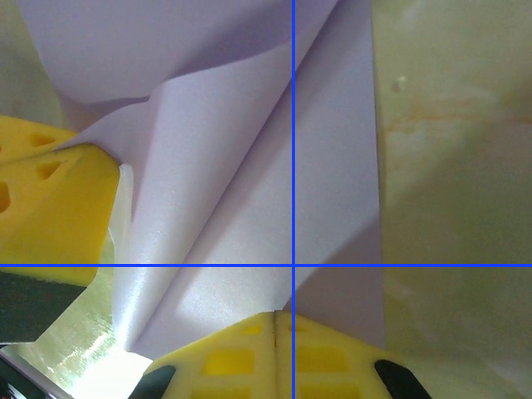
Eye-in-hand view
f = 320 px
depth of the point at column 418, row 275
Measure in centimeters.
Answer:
6.7 centimetres
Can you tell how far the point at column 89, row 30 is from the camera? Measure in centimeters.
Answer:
8.6 centimetres
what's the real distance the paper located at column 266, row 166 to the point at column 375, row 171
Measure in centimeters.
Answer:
2.4 centimetres
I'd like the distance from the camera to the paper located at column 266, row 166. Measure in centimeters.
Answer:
7.5 centimetres
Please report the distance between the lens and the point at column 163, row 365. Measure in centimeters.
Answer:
6.4 centimetres
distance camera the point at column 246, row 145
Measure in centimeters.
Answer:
7.5 centimetres
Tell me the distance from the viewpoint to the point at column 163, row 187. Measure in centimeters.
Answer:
9.0 centimetres
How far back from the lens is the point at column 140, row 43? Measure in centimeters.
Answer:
7.9 centimetres
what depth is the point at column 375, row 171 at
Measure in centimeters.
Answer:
6.3 centimetres
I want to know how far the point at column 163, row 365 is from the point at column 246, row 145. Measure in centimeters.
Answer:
5.0 centimetres
